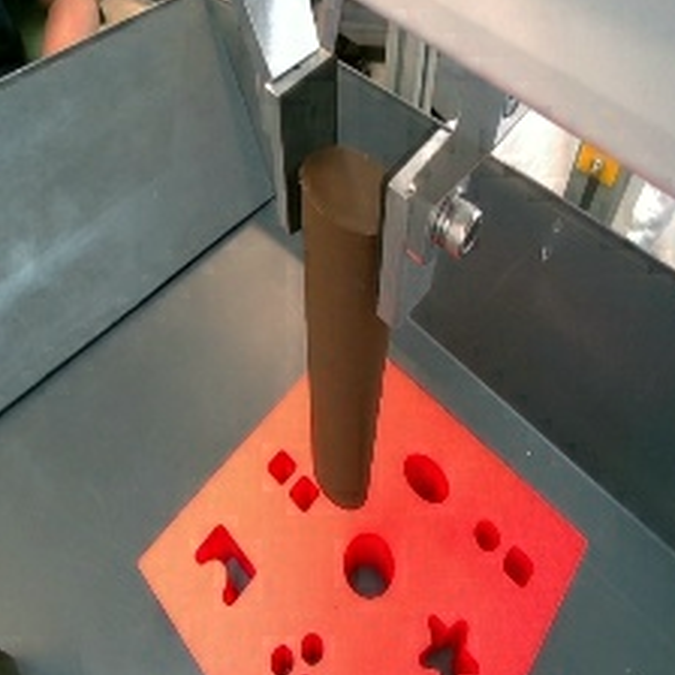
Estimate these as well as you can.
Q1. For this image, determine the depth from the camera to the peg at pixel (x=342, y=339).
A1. About 16.0 centimeters from the camera.

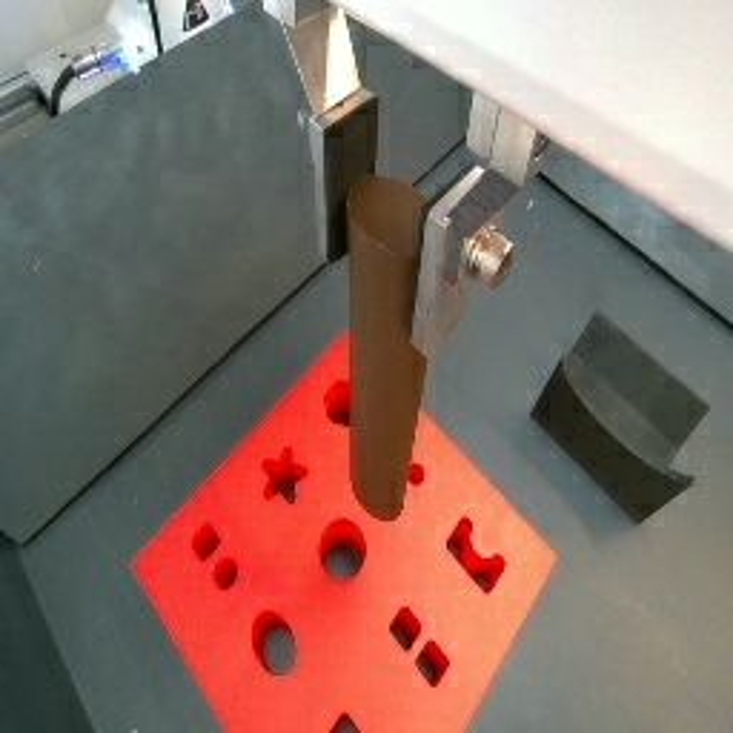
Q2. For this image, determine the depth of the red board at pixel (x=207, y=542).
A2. About 35.9 centimeters from the camera.

